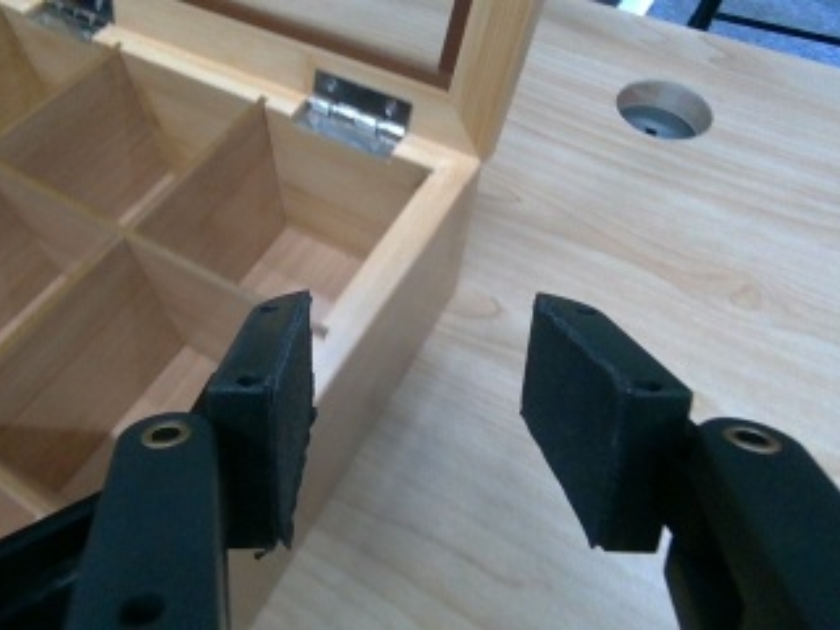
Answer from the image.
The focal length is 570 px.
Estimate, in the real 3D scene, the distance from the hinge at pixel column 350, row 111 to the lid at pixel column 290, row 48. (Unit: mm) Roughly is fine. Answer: 32
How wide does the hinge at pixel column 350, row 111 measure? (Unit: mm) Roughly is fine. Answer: 21
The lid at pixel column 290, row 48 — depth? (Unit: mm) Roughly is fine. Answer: 199
